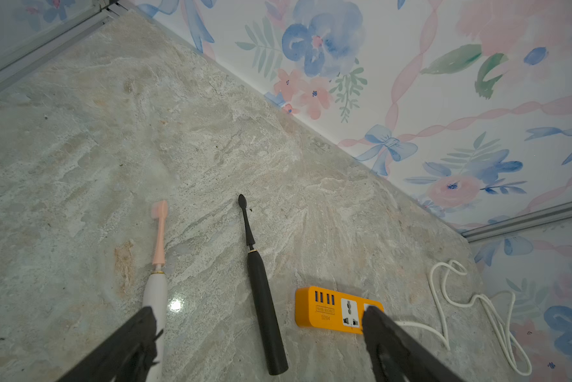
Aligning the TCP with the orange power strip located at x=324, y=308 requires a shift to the right.
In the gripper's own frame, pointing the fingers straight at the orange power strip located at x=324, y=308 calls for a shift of 9 cm right and 19 cm down.
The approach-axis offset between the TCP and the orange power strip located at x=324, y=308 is 14 cm.
